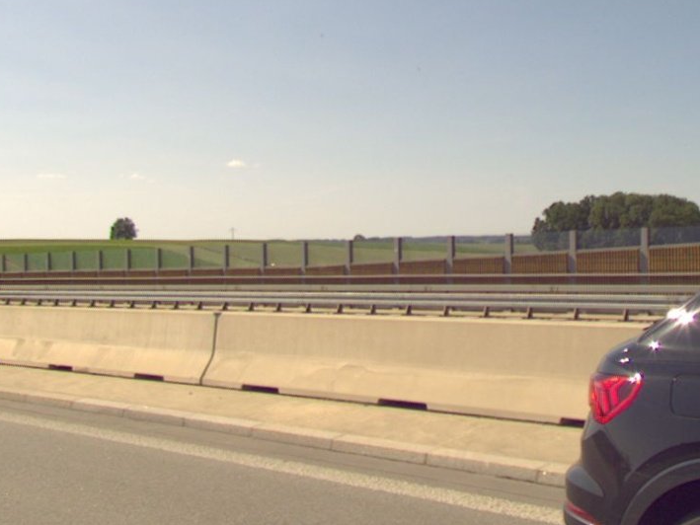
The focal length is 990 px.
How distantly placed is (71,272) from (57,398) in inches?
1227

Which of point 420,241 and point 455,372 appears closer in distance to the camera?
point 455,372

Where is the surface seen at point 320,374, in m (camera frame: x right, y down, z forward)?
(-0.29, 1.10, 9.92)

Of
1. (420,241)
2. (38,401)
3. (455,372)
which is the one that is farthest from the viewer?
(38,401)

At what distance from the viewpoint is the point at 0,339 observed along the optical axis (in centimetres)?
1460

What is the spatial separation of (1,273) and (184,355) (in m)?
36.6

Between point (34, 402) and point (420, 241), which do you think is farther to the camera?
point (34, 402)

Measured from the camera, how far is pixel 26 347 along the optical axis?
14.0 m

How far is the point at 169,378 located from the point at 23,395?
1.80m

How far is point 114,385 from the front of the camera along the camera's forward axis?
457 inches

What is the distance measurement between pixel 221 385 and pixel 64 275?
32.9 metres

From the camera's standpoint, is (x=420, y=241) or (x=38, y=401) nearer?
(x=420, y=241)

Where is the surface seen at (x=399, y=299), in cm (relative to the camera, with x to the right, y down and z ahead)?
(137, 97, 2679)

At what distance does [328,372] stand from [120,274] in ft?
99.2

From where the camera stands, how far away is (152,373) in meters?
11.7

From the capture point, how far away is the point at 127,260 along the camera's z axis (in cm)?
3853

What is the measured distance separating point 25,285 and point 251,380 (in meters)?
35.8

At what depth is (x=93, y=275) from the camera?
40196 mm

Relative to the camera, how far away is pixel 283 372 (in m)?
10.3

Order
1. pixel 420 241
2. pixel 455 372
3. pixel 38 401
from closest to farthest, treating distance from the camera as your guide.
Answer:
pixel 455 372, pixel 420 241, pixel 38 401

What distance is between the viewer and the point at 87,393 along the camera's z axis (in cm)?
1131

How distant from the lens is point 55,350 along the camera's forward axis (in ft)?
44.3

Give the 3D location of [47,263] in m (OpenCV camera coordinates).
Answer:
(-12.83, 0.06, 42.68)
